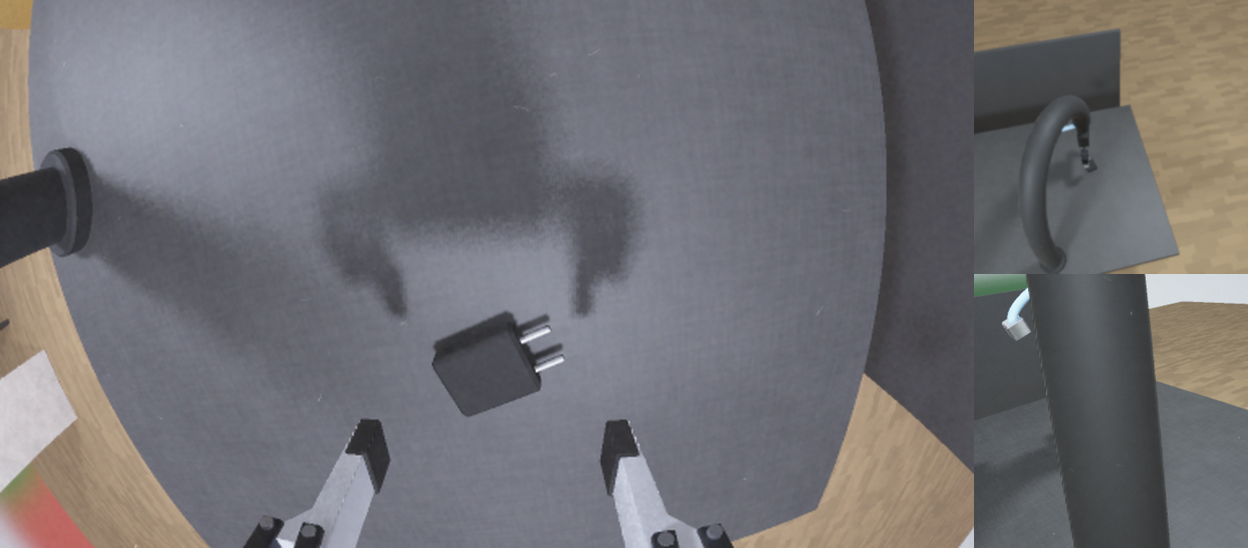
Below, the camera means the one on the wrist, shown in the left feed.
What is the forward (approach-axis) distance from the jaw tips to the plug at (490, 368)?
2.5 inches
